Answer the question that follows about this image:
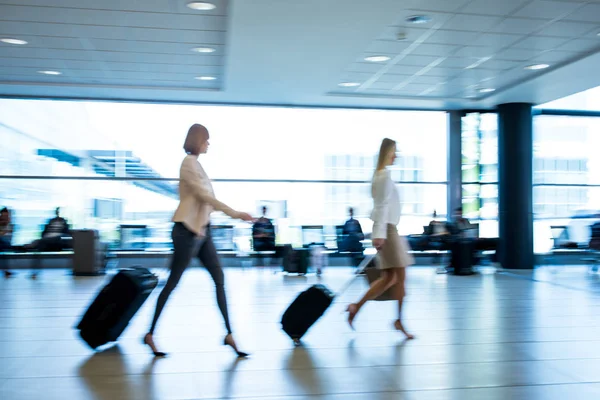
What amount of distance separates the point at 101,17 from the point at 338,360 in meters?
5.79

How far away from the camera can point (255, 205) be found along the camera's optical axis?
48.5 feet

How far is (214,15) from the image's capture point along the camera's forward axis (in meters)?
7.88

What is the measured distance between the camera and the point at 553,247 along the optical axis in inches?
563

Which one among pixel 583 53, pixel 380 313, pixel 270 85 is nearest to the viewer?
pixel 380 313

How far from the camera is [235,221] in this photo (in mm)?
14438

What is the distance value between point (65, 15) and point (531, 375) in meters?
7.07

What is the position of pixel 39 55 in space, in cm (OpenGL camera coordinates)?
(-442, 245, -995)

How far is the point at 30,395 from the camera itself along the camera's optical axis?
3570 millimetres

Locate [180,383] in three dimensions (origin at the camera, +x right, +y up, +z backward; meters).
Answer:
(-0.78, -1.20, -3.84)

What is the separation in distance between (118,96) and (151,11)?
634 centimetres

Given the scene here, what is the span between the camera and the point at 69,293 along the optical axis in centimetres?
877

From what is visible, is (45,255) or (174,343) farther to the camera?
(45,255)

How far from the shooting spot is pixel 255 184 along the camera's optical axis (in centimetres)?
1485

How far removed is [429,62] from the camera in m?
10.1

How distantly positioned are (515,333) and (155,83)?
9.14 meters

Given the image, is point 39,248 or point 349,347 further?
point 39,248

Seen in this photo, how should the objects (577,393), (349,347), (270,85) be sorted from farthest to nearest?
1. (270,85)
2. (349,347)
3. (577,393)

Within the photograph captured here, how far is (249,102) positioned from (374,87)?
132 inches

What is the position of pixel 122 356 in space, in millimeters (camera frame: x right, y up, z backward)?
(-1402, -1236, -4629)

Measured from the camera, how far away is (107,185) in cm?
1434

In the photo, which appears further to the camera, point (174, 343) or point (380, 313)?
point (380, 313)

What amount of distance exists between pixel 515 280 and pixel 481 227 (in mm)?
3880
